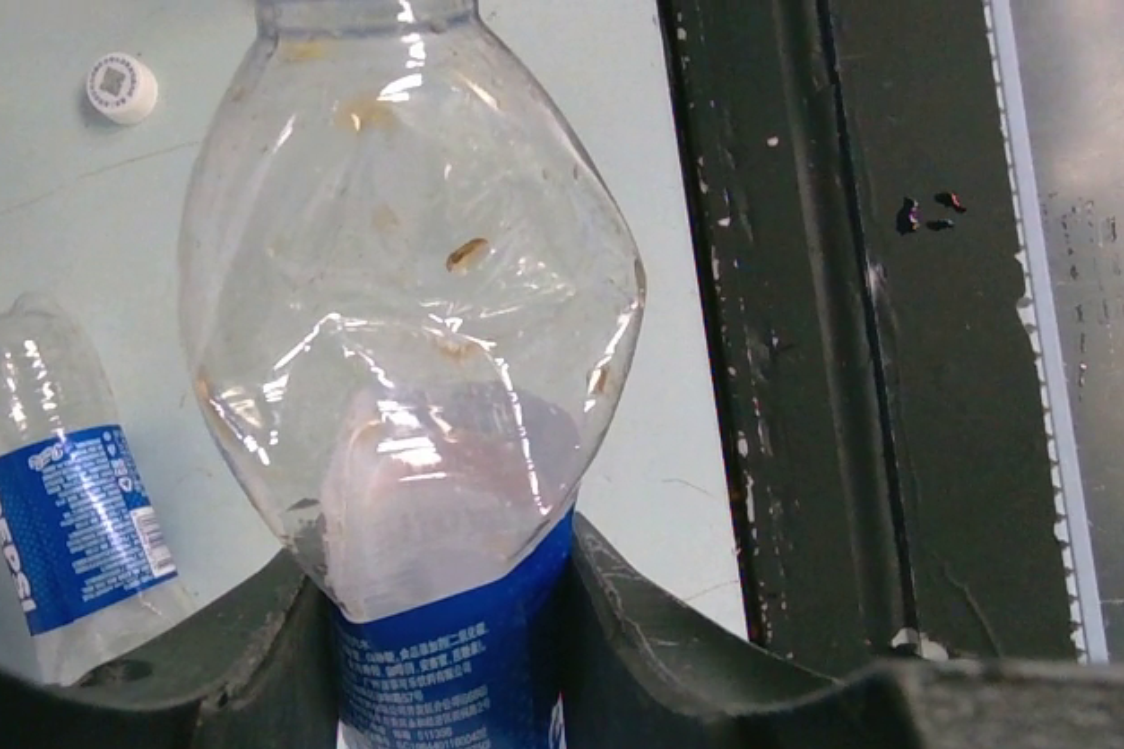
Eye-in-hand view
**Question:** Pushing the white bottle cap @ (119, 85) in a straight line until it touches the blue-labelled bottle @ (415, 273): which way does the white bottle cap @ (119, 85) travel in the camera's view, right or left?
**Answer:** right

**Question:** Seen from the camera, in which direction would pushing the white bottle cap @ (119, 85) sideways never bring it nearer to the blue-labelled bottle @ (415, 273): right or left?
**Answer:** left

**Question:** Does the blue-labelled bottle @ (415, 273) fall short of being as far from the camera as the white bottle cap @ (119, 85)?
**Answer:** yes

